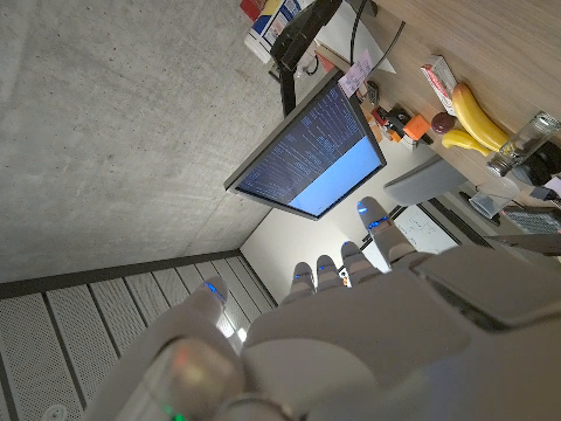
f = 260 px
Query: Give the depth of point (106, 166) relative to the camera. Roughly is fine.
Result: Somewhere near 108 cm.
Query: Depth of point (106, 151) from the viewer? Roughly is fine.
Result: The camera is 104 cm from point (106, 151).
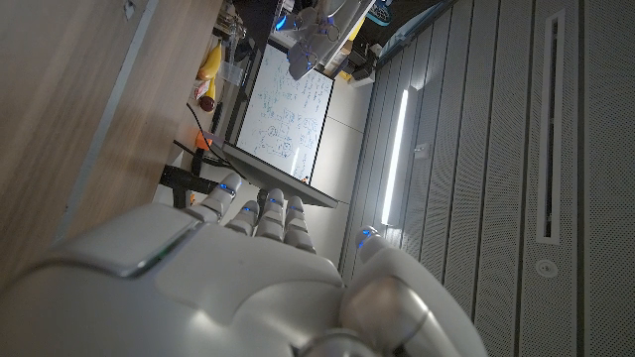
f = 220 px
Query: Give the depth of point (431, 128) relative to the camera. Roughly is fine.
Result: Somewhere near 188 cm.
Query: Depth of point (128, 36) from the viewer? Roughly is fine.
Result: The camera is 23 cm from point (128, 36).
